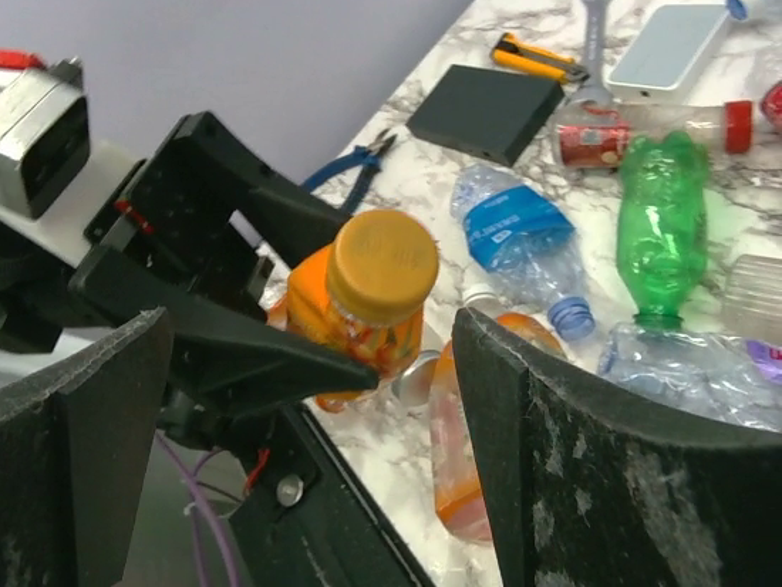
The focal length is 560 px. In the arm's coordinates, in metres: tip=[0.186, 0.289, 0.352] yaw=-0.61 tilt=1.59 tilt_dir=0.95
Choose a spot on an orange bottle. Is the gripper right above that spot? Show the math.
Orange bottle: at (357, 294)
Spot straight below the gripper: (623, 560)
Gap right in the picture ≈ -0.006 m
Gap up in the picture ≈ 0.033 m
Picture right, in the arm's axes = (cos(yaw), sin(yaw)) = (cos(-0.61), sin(-0.61)) = (0.820, -0.573)
Picture up, in the arm's axes = (-sin(yaw), cos(yaw)) = (0.573, 0.820)
Move = gap right * picture right + gap up * picture up = -0.006 * (0.820, -0.573) + 0.033 * (0.573, 0.820) = (0.014, 0.030) m
New position = tip + move = (0.186, 0.289) + (0.014, 0.030) = (0.200, 0.319) m
Length of the move = sqrt(0.014^2 + 0.030^2) = 0.033 m
Lined up (within 0.02 m)? 0.033 >= 0.02, so no
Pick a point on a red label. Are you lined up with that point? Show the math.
Red label: at (587, 145)
Spot straight below the gripper: (623, 560)
Gap right in the picture ≈ 0.085 m (measured in the arm's xy plane; from this camera angle, the point appears left of the landing spot)
Gap up in the picture ≈ 0.300 m
Picture right, in the arm's axes = (cos(yaw), sin(yaw)) = (cos(-0.61), sin(-0.61)) = (0.820, -0.573)
Picture up, in the arm's axes = (-sin(yaw), cos(yaw)) = (0.573, 0.820)
Move = gap right * picture right + gap up * picture up = 0.085 * (0.820, -0.573) + 0.300 * (0.573, 0.820) = (0.242, 0.197) m
New position = tip + move = (0.186, 0.289) + (0.242, 0.197) = (0.428, 0.486) m
Length of the move = sqrt(0.242^2 + 0.197^2) = 0.312 m
Lined up (within 0.02 m)? 0.312 >= 0.02, so no
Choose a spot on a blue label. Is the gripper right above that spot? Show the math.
Blue label: at (515, 211)
Spot straight below the gripper: (623, 560)
Gap right in the picture ≈ 0.007 m (measured in the arm's xy plane; from this camera angle, the point appears left of the landing spot)
Gap up in the picture ≈ 0.277 m
Picture right, in the arm's axes = (cos(yaw), sin(yaw)) = (cos(-0.61), sin(-0.61)) = (0.820, -0.573)
Picture up, in the arm's axes = (-sin(yaw), cos(yaw)) = (0.573, 0.820)
Move = gap right * picture right + gap up * picture up = 0.007 * (0.820, -0.573) + 0.277 * (0.573, 0.820) = (0.164, 0.223) m
New position = tip + move = (0.186, 0.289) + (0.164, 0.223) = (0.350, 0.512) m
Length of the move = sqrt(0.164^2 + 0.223^2) = 0.277 m
Lined up (within 0.02 m)? 0.277 >= 0.02, so no
